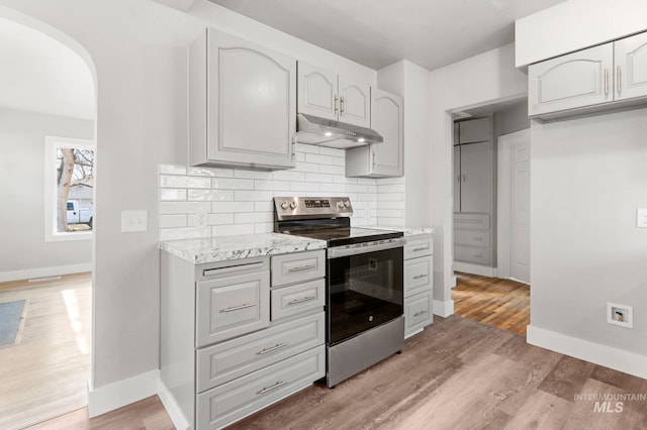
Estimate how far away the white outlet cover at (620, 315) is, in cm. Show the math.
Edges: (607, 315), (633, 315)
Real size ≈ 18.7 cm
Size in pixels = 633 − 607 = 26 px
Focal length ≈ 320 px
Depth = focal length × real size ÷ size in pixels = 320 × 18.7 ÷ 26 = 230.2 cm
